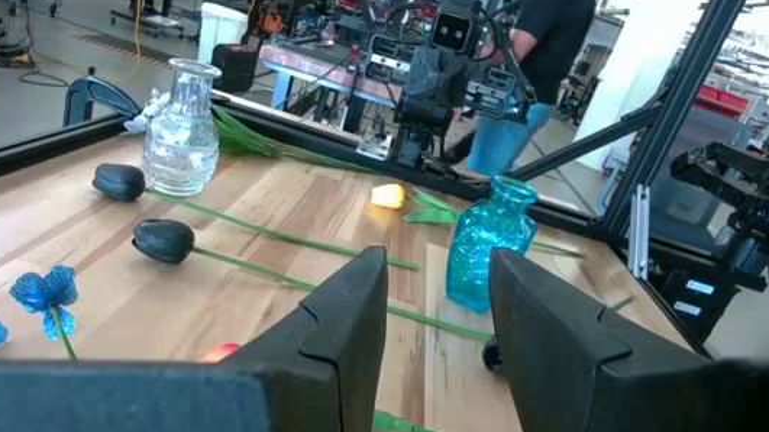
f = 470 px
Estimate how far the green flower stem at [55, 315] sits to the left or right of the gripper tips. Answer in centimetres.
Left by 21.1 centimetres.
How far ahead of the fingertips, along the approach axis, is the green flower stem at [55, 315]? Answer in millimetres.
131 millimetres.
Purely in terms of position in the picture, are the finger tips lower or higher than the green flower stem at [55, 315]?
Higher.
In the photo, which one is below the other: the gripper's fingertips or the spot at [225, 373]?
The spot at [225, 373].
